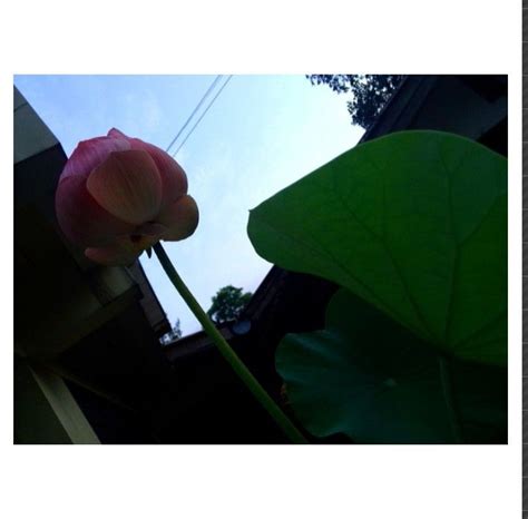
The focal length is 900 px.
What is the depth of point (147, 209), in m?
0.92
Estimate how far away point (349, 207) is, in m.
1.05
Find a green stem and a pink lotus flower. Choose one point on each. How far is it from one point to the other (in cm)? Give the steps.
Green stem: pixel (228, 350), depth ≈ 87.1 cm
Pink lotus flower: pixel (123, 198), depth ≈ 89.4 cm
Difference in the image plane ≈ 18.2 cm
Depth difference = 89.4 − 87.1 = 2.3 cm
Total distance = √(difference in the image plane² + depth difference²) = √(18.2² + 2.3²) = 18.3 cm
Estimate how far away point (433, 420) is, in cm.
110.8
